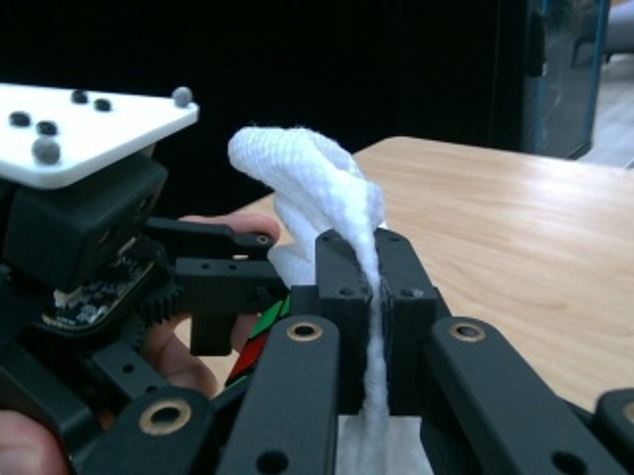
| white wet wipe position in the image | (302, 169) |
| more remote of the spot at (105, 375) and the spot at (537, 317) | the spot at (537, 317) |
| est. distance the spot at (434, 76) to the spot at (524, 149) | 38.8 cm |
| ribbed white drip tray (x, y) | no ribbed white drip tray in this image |
